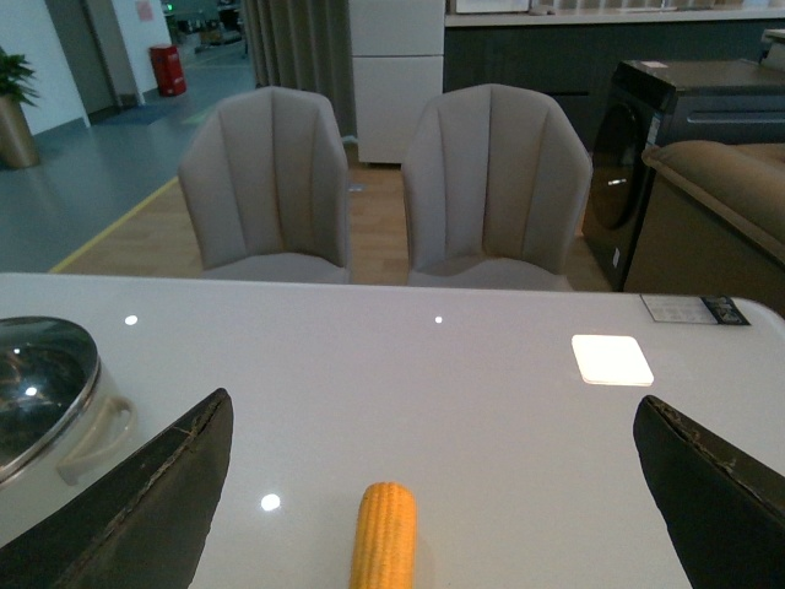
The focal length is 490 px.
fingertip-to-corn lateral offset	Left by 1.6 centimetres.
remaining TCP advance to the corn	14.0 centimetres.
